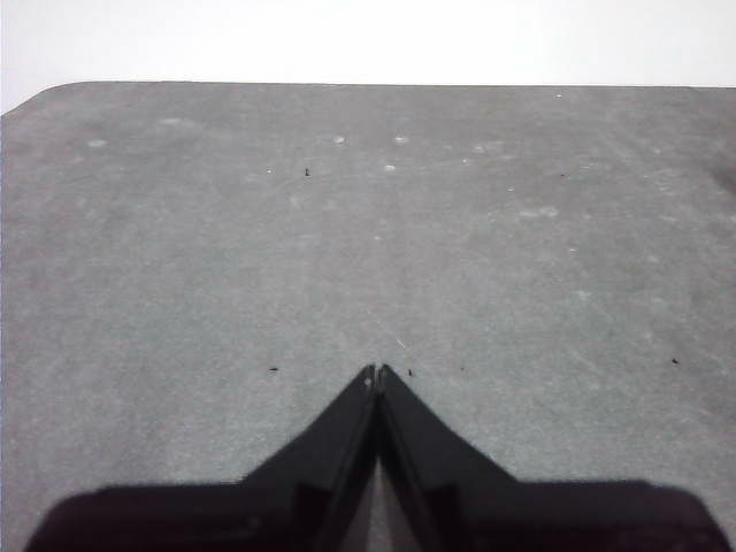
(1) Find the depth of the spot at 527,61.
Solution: 68.6 cm.
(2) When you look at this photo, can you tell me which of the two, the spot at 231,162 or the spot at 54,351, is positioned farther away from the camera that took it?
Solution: The spot at 231,162.
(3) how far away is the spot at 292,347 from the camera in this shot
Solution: 28.8 cm.
